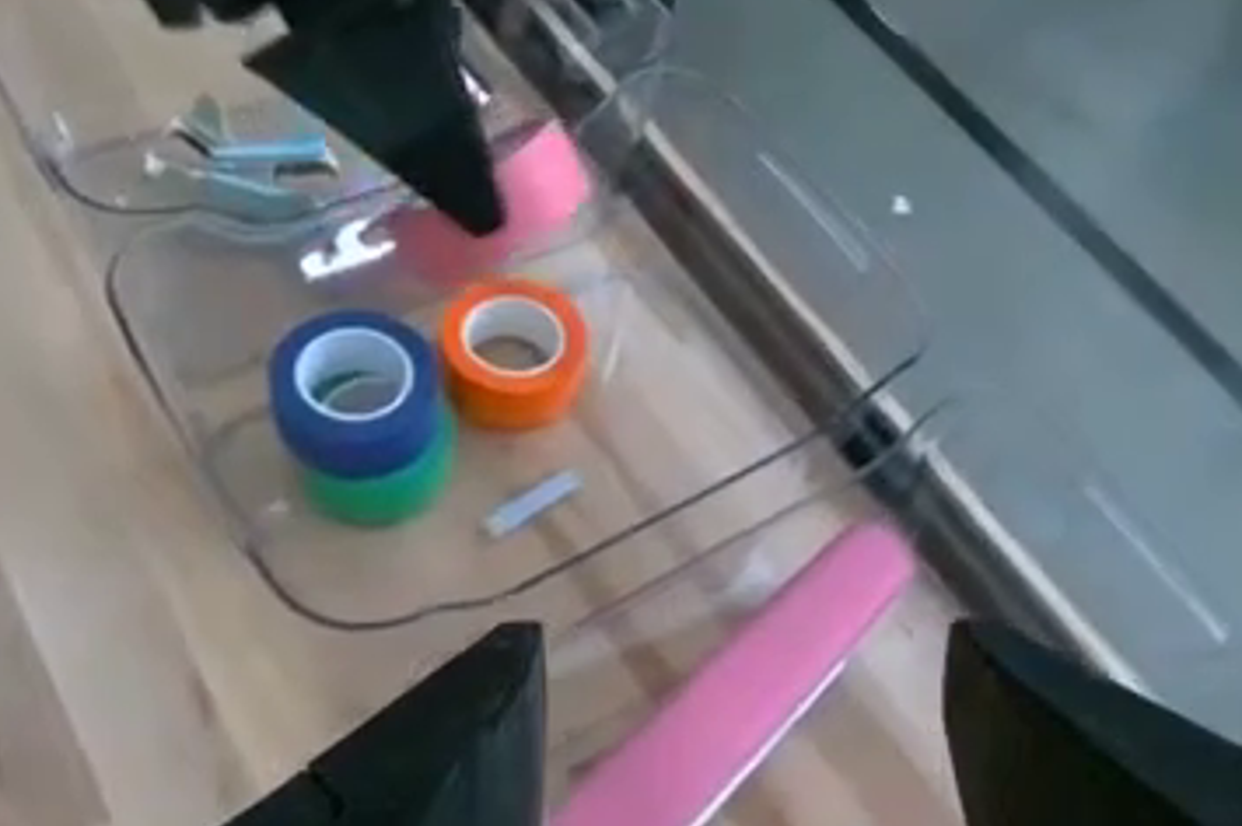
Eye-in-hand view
Query: A guess about which side of the pink stapler at (659, 785) the green roll at (365, 502) is on turned out incorrect. Which side was guessed, left or right?
Result: right
Query: Which way, left or right, should the view swing so the shot moves off the pink stapler at (659, 785) and onto the green roll at (365, 502)?
Result: left
